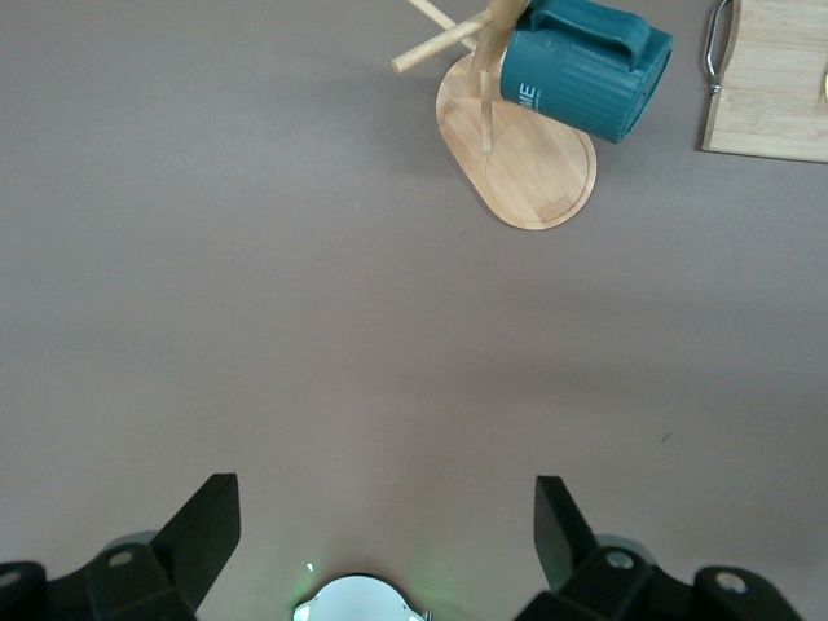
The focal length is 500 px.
Question: How far forward until the jaws are level with the cup at (x=588, y=73) (centimeters)? Digits only.
Answer: 19.0

Question: I need to point straight at the cup at (x=588, y=73). How much left/right, how much up/down (centimeters)?
Answer: right: 12.4; up: 21.0

